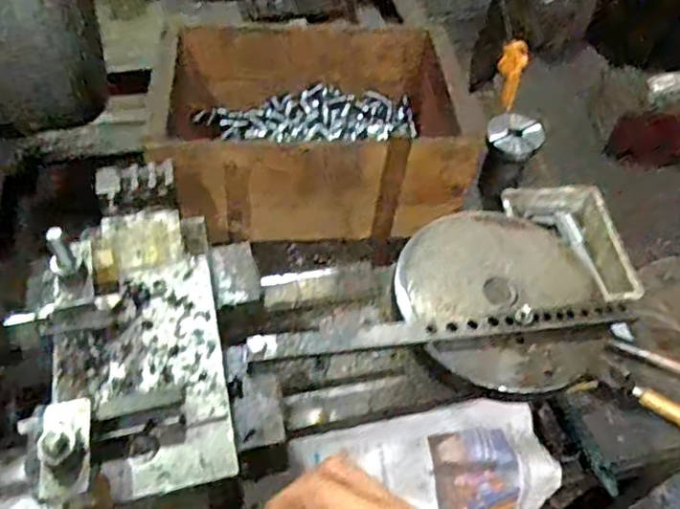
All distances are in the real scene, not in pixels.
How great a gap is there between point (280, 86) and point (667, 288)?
4.334ft

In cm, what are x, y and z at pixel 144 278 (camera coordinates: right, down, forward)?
(-14.9, 1.9, 46.7)

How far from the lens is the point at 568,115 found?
2.223m

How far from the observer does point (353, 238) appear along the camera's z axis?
0.746m

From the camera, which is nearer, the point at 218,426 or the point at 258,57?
the point at 218,426

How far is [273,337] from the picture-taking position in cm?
49.2

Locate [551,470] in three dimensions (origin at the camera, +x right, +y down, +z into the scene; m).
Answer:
(0.204, 0.209, 0.593)

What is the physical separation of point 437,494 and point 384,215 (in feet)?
1.048

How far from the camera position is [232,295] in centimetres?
52.9

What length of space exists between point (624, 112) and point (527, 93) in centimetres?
43.2

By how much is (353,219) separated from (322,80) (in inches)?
9.09

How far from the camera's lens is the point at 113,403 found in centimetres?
40.5

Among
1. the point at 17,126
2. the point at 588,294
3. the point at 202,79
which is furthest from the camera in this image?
the point at 202,79

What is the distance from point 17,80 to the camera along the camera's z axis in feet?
2.026

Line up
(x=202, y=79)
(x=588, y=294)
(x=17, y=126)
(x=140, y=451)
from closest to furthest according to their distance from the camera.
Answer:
(x=140, y=451)
(x=588, y=294)
(x=17, y=126)
(x=202, y=79)

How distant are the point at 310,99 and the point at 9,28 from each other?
367 millimetres

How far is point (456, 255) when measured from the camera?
573 millimetres

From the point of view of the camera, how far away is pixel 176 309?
453 millimetres

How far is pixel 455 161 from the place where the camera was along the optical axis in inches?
26.88

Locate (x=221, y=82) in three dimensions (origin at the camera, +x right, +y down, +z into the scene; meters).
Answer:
(-0.158, -0.230, 0.820)

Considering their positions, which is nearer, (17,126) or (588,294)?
(588,294)

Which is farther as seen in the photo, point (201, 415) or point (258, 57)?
point (258, 57)

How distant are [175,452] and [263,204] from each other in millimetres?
349
